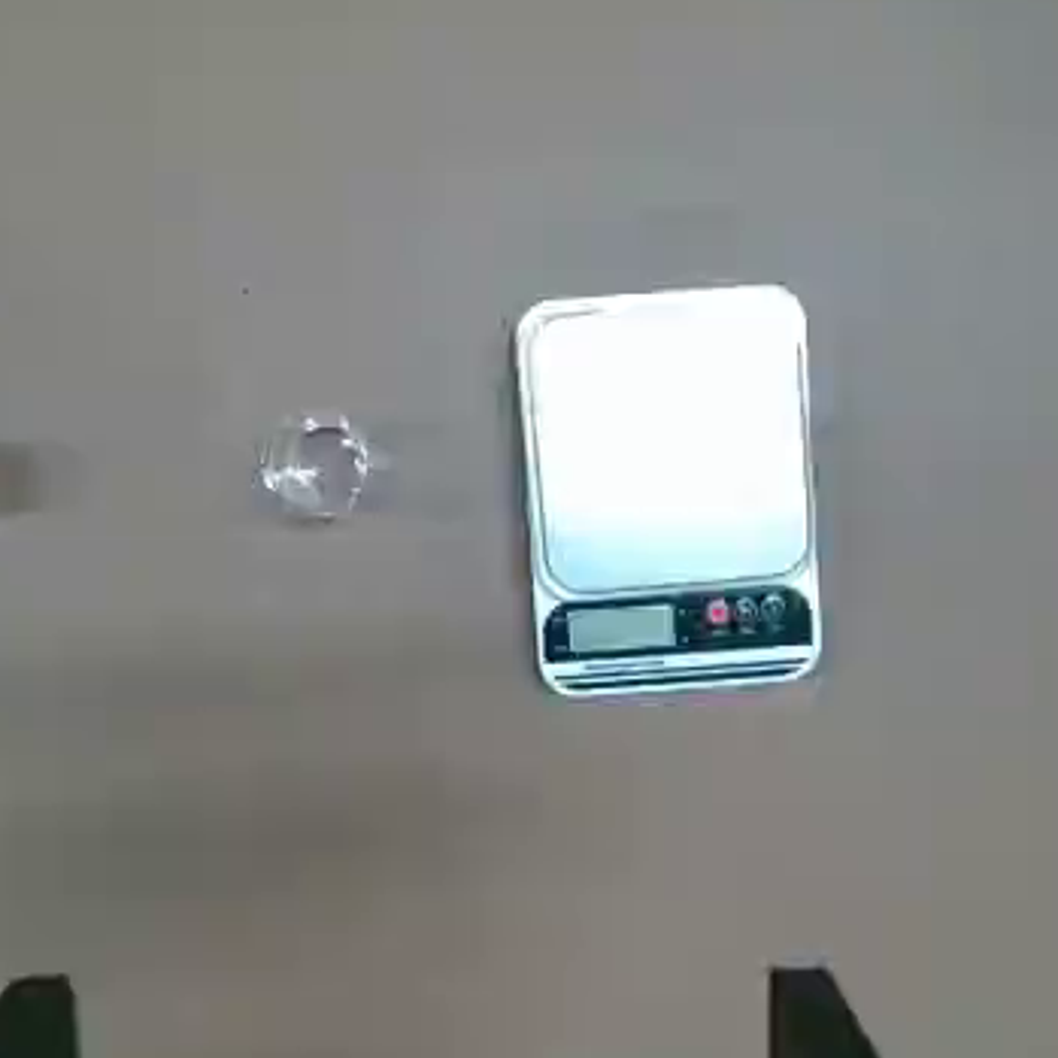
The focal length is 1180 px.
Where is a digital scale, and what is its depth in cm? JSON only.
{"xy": [668, 477], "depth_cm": 58.8}
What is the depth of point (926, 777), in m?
0.634
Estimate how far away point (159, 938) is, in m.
0.640
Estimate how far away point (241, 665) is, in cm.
62.9
